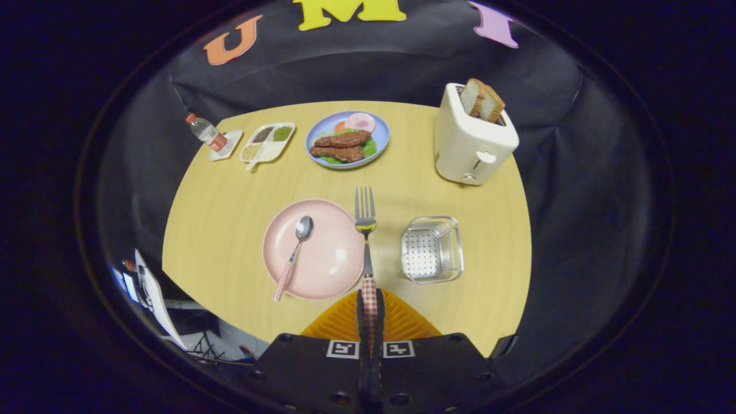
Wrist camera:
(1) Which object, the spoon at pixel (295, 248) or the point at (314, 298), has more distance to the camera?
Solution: the spoon at pixel (295, 248)
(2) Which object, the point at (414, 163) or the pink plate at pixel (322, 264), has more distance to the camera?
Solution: the point at (414, 163)
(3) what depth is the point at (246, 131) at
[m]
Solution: about 0.48 m
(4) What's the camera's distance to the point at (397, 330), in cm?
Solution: about 8 cm
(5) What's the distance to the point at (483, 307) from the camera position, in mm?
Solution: about 267 mm
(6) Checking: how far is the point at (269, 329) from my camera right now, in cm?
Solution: about 25 cm
